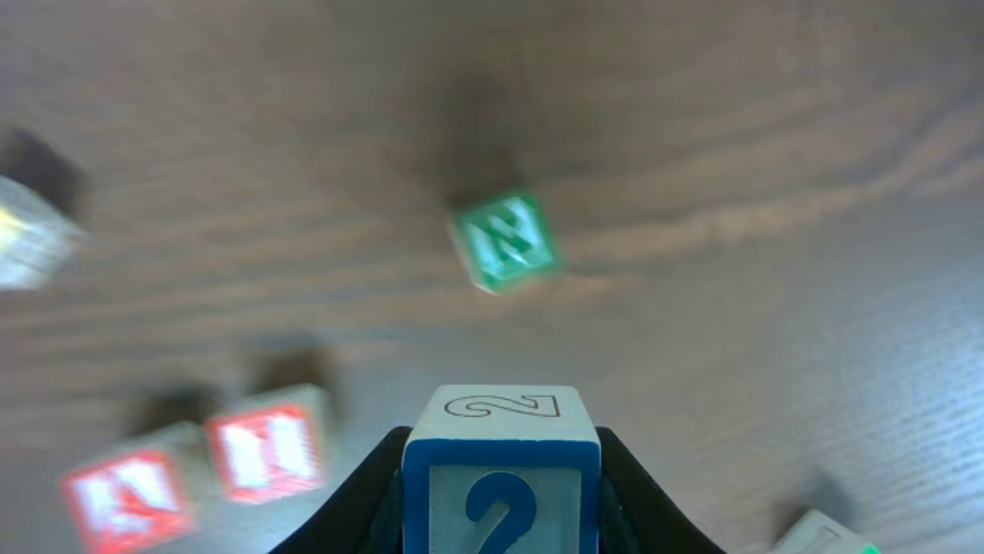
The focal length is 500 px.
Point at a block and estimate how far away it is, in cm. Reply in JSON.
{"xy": [503, 447], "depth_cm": 7.4}
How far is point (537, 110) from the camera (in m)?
0.215
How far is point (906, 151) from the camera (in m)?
0.238
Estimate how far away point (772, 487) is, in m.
0.229
